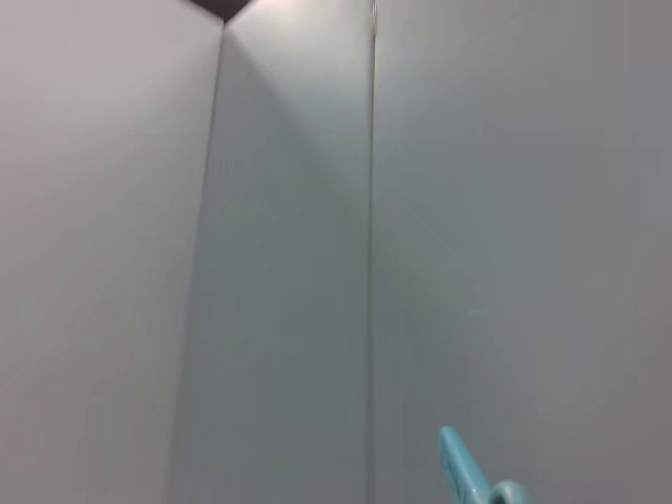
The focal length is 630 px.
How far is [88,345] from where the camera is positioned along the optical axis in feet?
2.764

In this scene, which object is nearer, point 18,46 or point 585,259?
point 585,259

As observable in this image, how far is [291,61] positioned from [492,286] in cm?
49.3

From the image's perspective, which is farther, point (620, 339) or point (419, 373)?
point (419, 373)

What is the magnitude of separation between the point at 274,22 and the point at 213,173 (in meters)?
0.245

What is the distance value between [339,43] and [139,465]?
23.86 inches

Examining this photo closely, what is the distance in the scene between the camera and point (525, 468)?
475mm

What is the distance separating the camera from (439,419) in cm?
54.7

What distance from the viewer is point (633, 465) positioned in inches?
16.33

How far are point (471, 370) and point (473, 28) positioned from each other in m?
0.321

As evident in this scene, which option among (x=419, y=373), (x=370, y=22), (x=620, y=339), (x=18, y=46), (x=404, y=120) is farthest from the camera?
(x=18, y=46)

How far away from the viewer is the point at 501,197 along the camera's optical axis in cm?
54.3

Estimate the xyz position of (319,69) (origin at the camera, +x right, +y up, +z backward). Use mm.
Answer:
(-30, 235, -815)

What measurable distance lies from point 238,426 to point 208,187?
1.287 feet

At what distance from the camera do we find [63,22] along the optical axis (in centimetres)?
90.9

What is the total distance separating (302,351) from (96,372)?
304mm

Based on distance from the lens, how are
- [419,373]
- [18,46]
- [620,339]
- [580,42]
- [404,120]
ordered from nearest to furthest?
[620,339], [580,42], [419,373], [404,120], [18,46]

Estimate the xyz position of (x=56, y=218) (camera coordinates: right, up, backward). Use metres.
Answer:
(-0.380, 0.046, -0.850)

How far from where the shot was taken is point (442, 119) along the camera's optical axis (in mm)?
617

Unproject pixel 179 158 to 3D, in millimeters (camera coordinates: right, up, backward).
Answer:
(-254, 148, -988)

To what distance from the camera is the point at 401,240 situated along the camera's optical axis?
0.633 m

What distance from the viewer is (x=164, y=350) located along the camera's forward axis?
90.8 cm

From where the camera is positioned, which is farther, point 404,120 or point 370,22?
point 370,22
